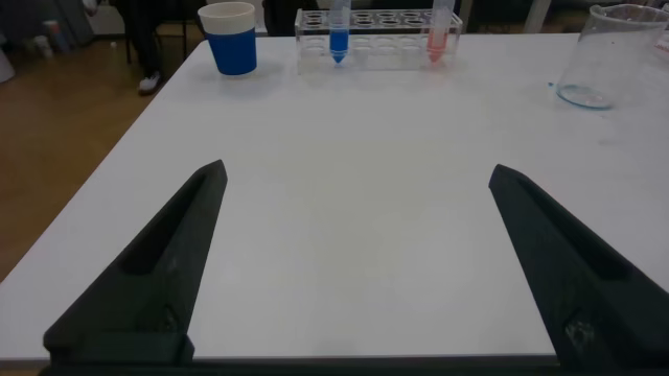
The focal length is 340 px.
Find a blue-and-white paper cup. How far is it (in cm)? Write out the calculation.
Location: (228, 30)
Endpoints: (207, 39), (254, 37)
Apparent size = √((254 − 207)² + (39 − 37)²) = 47 px
Actual size ≈ 6.4 cm
Distance from the camera = focal length × actual size ÷ apparent size = 340 × 6.4 ÷ 47 = 46.3 cm
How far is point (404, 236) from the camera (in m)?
0.283
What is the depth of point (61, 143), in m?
1.661
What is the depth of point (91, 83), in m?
2.154
